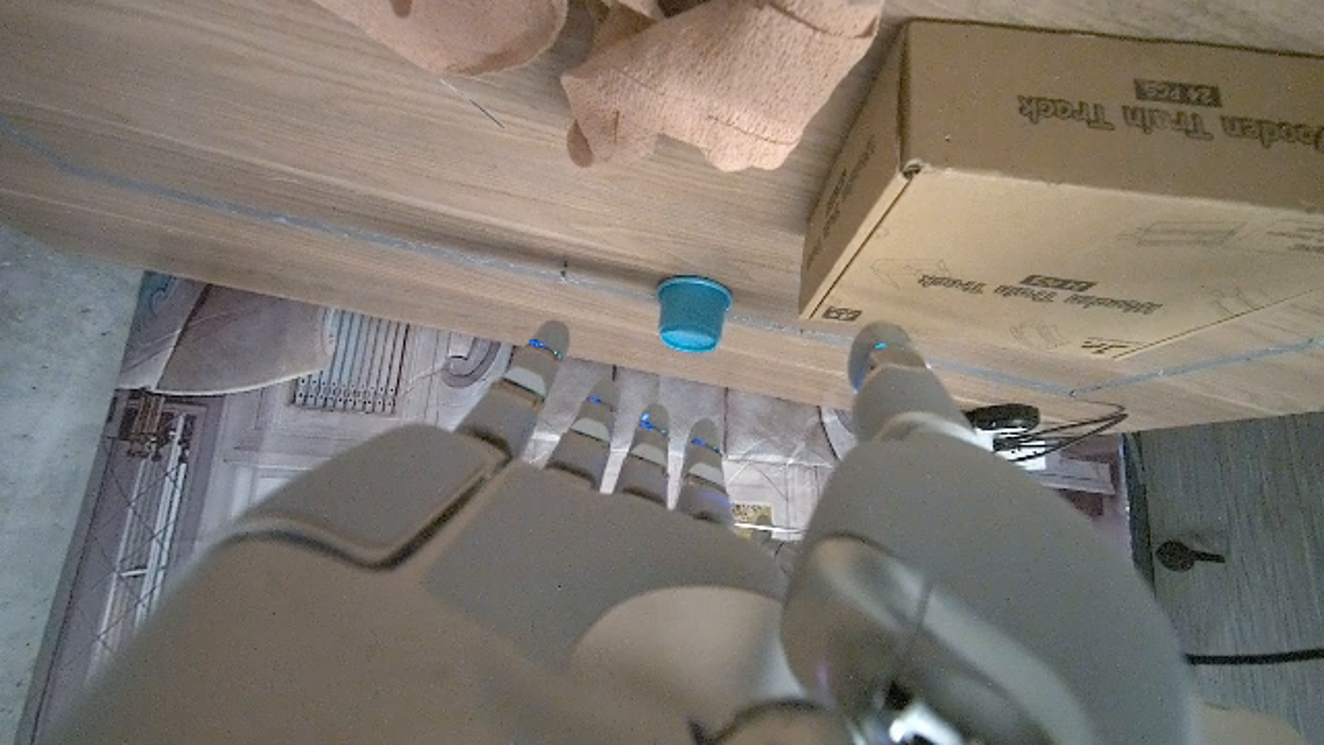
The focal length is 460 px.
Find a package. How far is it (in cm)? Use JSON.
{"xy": [1068, 210], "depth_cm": 18.1}
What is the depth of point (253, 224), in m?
0.440
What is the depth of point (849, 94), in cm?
22.2
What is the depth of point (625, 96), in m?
0.187
